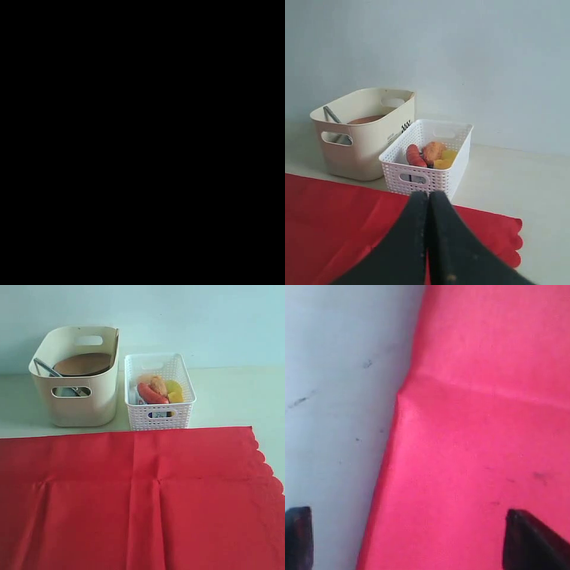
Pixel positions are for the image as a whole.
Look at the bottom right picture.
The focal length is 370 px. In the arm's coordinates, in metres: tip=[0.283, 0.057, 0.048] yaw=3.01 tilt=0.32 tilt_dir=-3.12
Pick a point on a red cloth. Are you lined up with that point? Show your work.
Red cloth: at (508, 422)
Spot straight below the gripper: (371, 466)
Error right in the picture ≈ 0.073 m
Error up in the picture ≈ 0.016 m
Picture right, in the arm's axes = (cos(yaw), sin(yaw)) = (cos(3.01), sin(3.01)) = (-0.991, 0.131)
Picture up, in the arm's axes = (-sin(yaw), cos(yaw)) = (-0.131, -0.991)
Move = error right * picture right + error up * picture up = 0.073 * (-0.991, 0.131) + 0.016 * (-0.131, -0.991) = (-0.074, -0.006) m
Target = tip + move = (0.283, 0.057) + (-0.074, -0.006) = (0.209, 0.051) m
Distance to move = sqrt((-0.074)^2 + (-0.006)^2) = 0.074 m
Lined up (within 0.02 m)? 0.074 >= 0.02, so no
